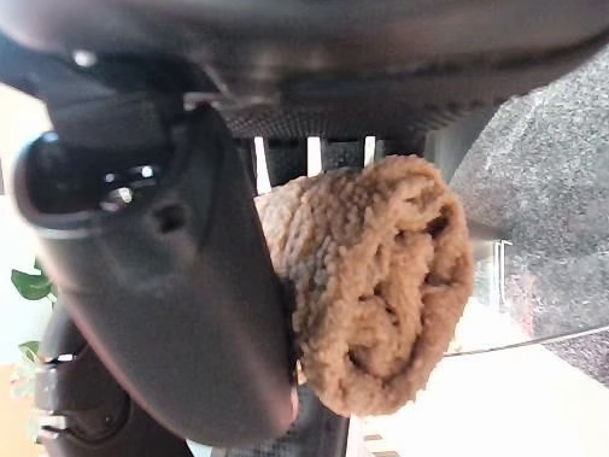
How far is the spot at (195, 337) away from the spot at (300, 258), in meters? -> 0.033 metres
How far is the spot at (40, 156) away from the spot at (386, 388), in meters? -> 0.081 metres
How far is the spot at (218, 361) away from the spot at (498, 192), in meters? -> 0.643 metres
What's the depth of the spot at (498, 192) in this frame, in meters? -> 0.607 metres
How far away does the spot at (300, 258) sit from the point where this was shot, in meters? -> 0.088 metres
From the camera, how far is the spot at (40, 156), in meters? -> 0.056 metres
